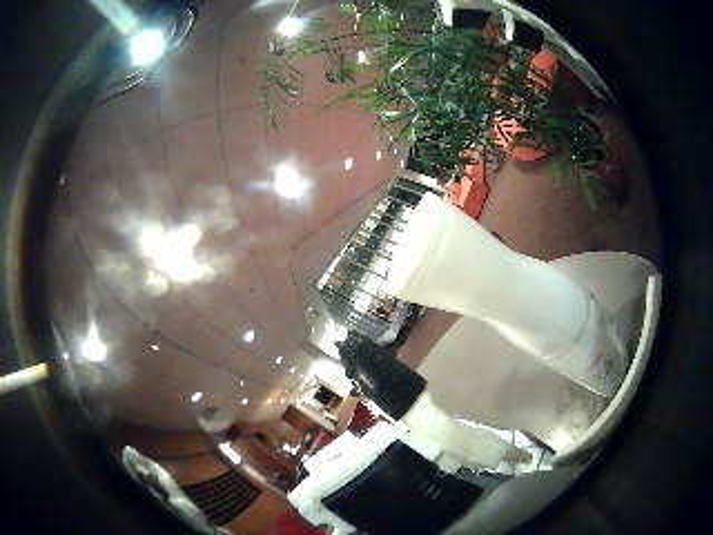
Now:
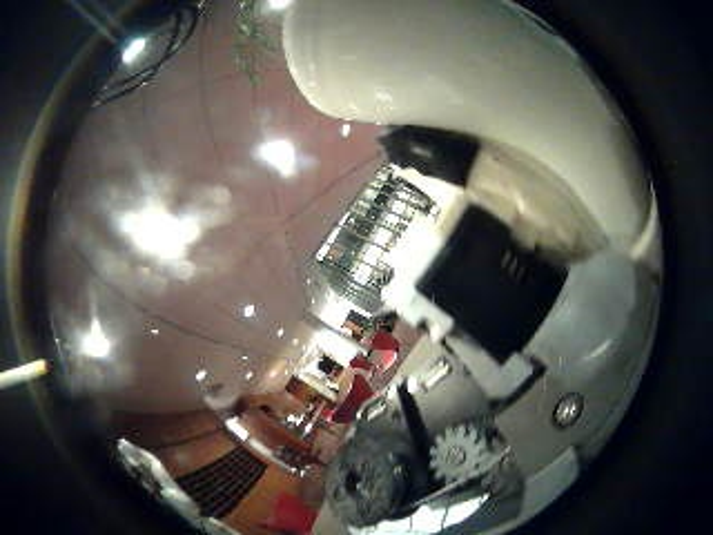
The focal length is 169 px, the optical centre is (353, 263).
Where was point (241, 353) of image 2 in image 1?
[238, 378]
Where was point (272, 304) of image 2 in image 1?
[272, 330]
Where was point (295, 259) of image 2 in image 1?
[296, 287]
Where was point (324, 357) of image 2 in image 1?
[321, 388]
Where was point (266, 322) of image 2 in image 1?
[265, 348]
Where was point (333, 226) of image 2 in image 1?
[333, 255]
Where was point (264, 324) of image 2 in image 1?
[262, 350]
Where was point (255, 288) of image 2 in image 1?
[255, 313]
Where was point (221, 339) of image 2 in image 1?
[219, 363]
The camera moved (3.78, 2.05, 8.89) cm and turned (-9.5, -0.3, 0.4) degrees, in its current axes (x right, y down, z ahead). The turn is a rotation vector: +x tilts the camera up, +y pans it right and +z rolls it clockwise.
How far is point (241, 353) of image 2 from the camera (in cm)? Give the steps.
In image 1: (238, 378)
Lens distortion: too large to triangulate
Depth by eye ≈ 350.4 cm
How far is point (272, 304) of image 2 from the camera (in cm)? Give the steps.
In image 1: (272, 330)
Lens distortion: too large to triangulate
Depth by eye ≈ 392.4 cm
